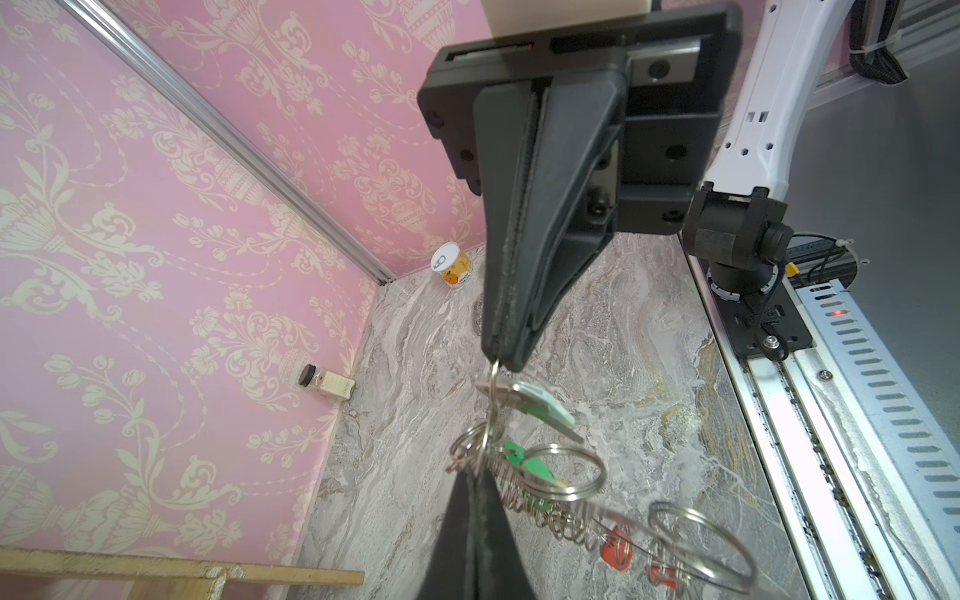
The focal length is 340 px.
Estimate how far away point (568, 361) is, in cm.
51.2
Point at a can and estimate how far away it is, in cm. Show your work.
Pixel: (451, 263)
Edge pixels: (437, 249), (467, 279)
Span in the image = sqrt((467 - 437)**2 + (279 - 249)**2) = 42 px
True span ~ 9.0 cm
Distance from the camera = focal length * true span / span in the image = 340 * 9.0 / 42 = 72.9 cm
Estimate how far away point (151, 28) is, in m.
0.566
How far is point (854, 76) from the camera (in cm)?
49.6
